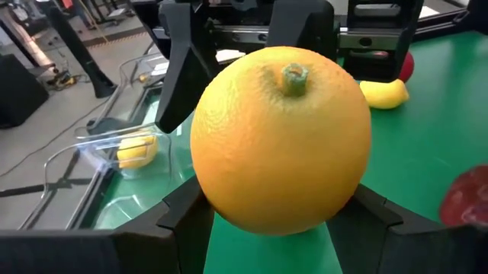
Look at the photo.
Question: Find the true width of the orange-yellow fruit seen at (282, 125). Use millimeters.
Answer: ~51 millimeters.

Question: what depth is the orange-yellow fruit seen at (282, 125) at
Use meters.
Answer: ~0.061 meters.

